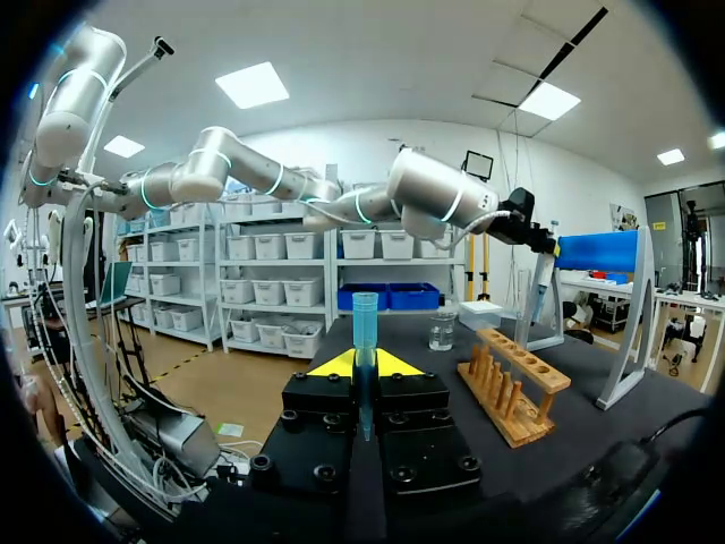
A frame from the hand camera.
> is the spot at (390, 59) behind the spot at (436, 113) depth-wise
a. No
b. Yes
a.
> Guess how far the spot at (292, 81) is from the lens.
a. 3.46 m
b. 1.69 m
b.
> If I drew a straight line from the spot at (207, 278) to the spot at (292, 81), how long would it be?
a. 2.43 m
b. 1.37 m
a.
> Work out which of the spot at (207, 278) and the spot at (373, 74) is closer to the camera.
a. the spot at (207, 278)
b. the spot at (373, 74)
b.
> From the viewpoint of this shot, is the spot at (372, 238) under 3.8 m away?
a. Yes
b. No
a.
